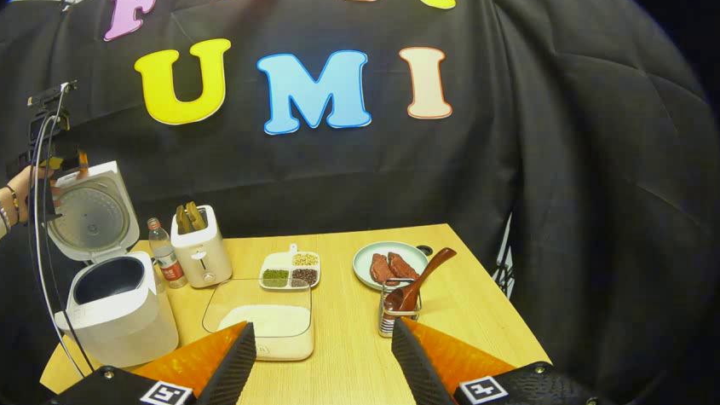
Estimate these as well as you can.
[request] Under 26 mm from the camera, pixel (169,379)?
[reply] No
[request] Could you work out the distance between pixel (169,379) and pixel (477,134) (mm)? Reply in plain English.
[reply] Roughly 1035 mm in a straight line.
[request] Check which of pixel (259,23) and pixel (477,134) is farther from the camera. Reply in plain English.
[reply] pixel (477,134)
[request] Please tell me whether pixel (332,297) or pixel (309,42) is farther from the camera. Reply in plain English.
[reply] The farther one is pixel (309,42).
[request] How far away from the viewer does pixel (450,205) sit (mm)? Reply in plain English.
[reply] About 1009 mm.
